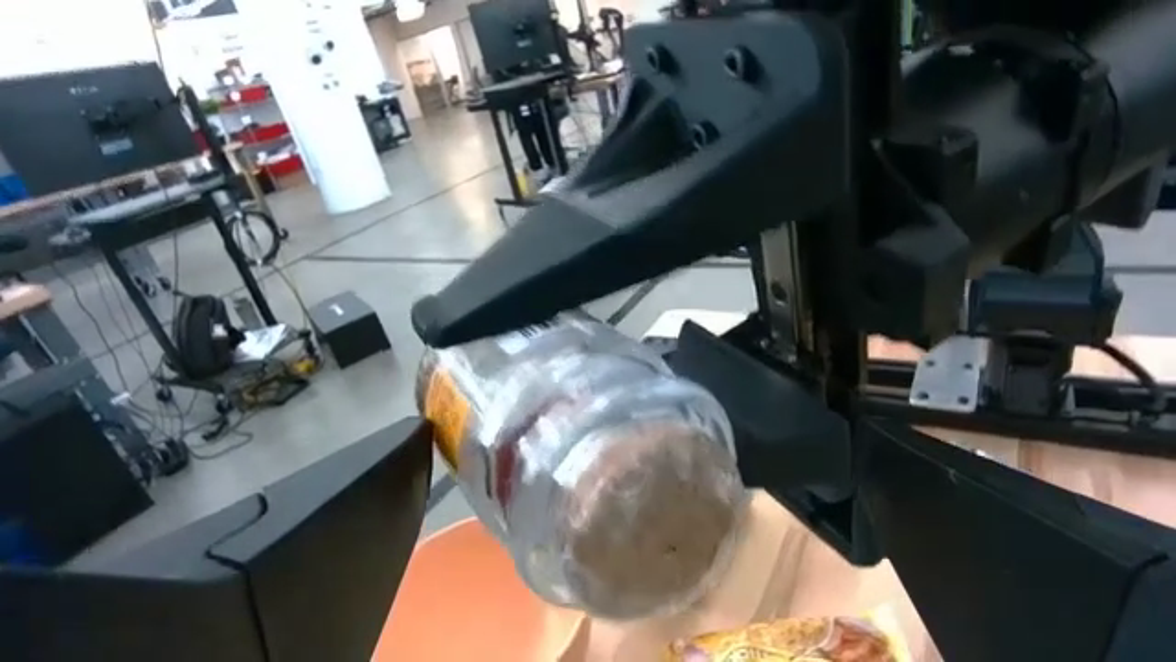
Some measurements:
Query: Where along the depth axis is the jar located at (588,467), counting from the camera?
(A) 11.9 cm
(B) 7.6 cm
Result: B
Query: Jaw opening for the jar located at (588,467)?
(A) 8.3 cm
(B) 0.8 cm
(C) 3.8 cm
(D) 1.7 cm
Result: C
